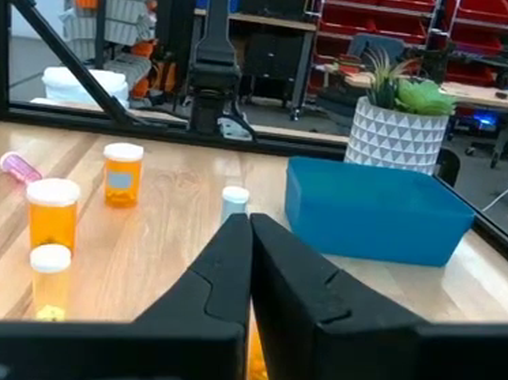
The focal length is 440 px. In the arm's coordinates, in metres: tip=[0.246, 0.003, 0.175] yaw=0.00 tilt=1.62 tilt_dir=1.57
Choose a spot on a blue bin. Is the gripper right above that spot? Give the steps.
Blue bin: pixel (372, 213)
Where the gripper would land: below the image
Error right in the image ≈ 0.177 m
Error up in the image ≈ 0.309 m
Image right, in the arm's axes = (cos(yaw), sin(yaw)) = (cos(0.00), sin(0.00)) = (1.000, 0.000)
Image up, in the arm's axes = (-sin(yaw), cos(yaw)) = (0.000, 1.000)
Move = error right × image right + error up × image up = 0.177 × (1.000, 0.000) + 0.309 × (0.000, 1.000) = (0.177, 0.309) m
Target = tip + move = (0.246, 0.003) + (0.177, 0.309) = (0.423, 0.312) m
Distance to move = √(0.177² + 0.309²) = 0.356 m
Lined up (within 0.02 m)? 0.356 ≥ 0.02, so no
